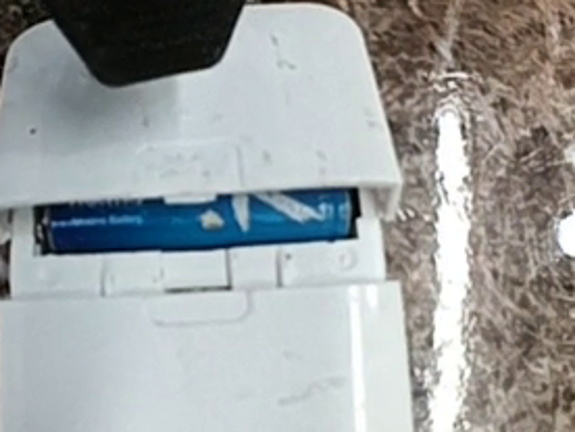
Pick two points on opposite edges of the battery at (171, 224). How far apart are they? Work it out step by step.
Real size ≈ 4.3 cm
Edges: (40, 232), (354, 214)
Apparent size = √((354 - 40)² + (232 - 214)²) = 315 px
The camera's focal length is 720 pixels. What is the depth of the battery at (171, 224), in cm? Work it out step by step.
Distance = focal length × real size / apparent size = 720 × 4.3 / 315 = 9.8 cm
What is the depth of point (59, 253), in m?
0.096
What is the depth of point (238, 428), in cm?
8.5
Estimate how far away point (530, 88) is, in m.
0.117
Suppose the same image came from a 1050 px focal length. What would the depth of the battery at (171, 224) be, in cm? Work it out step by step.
Distance = focal length × real size / apparent size = 1050 × 4.3 / 315 = 14.3 cm
